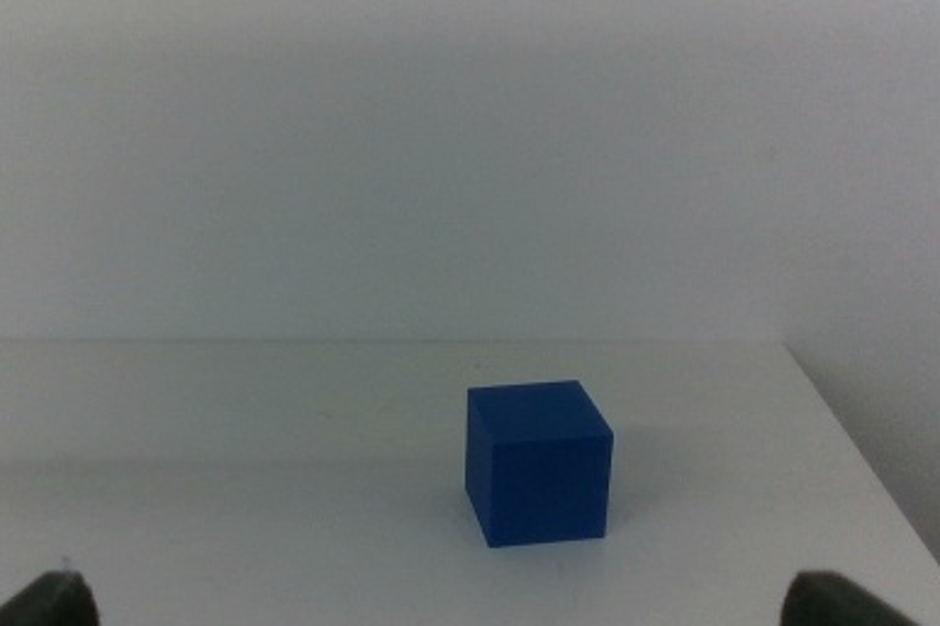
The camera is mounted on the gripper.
what is distance of the blue cube to the camera
In cm, please.
Answer:
43.9 centimeters, roughly.
check: width of the blue cube < 3 centimeters?
Answer:
No.
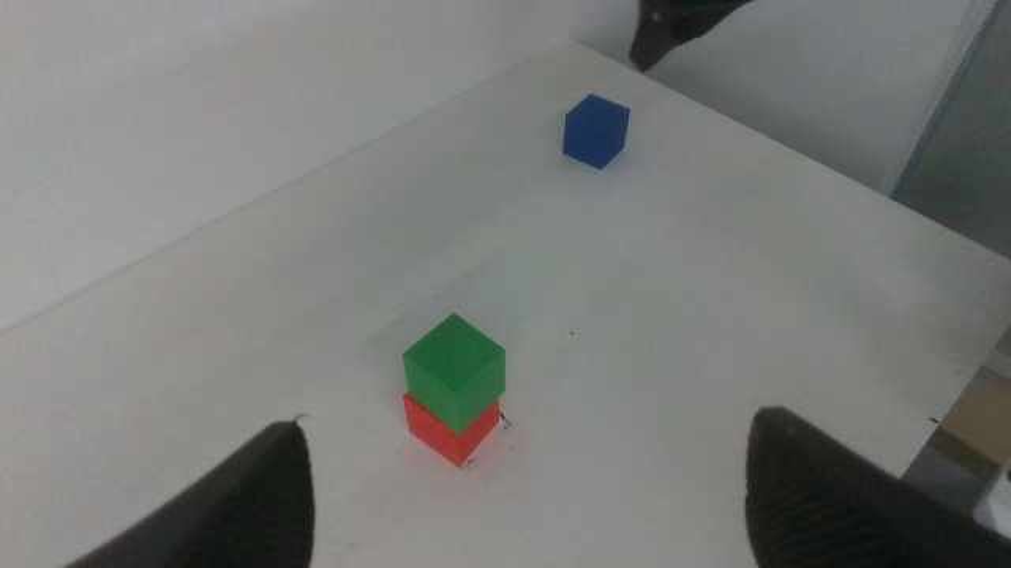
what is distance of the green cube at pixel x=454, y=362 to the camera
In cm, please.
Answer:
46.9 centimeters, roughly.
check: width of the green cube at pixel x=454, y=362 < 8 centimeters?
Answer:
Yes.
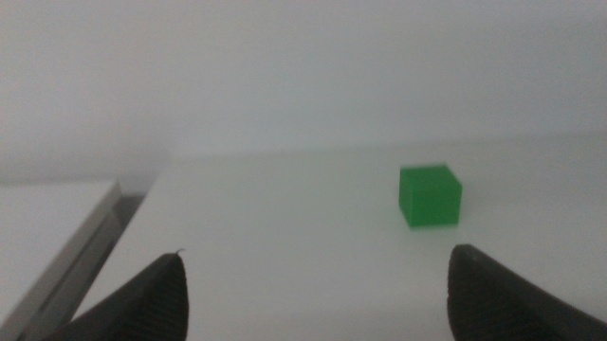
what is distance of the green cube to the camera
In cm, please.
Answer:
44.0 centimeters, roughly.
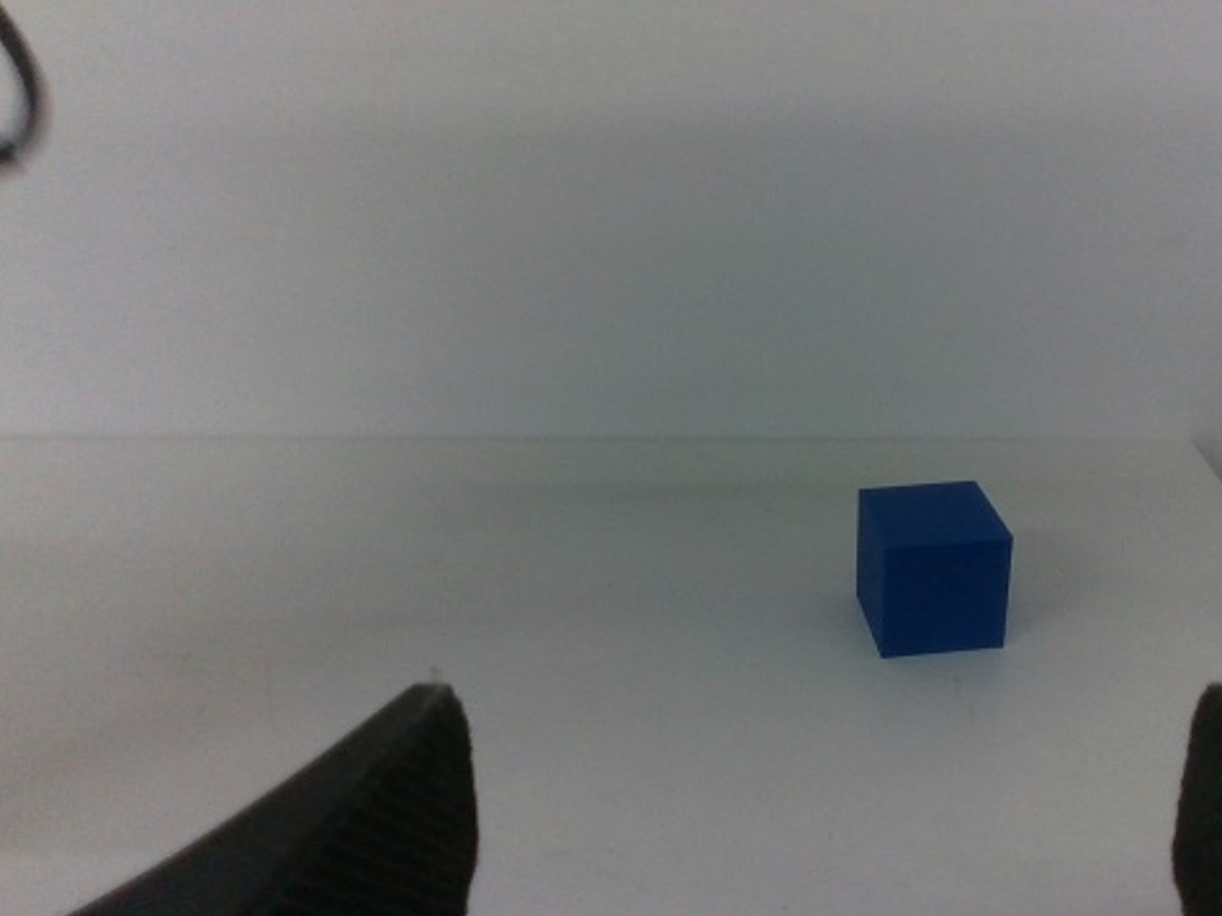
what is distance of the blue cube to the camera
In cm, please.
Answer:
43.9 centimeters, roughly.
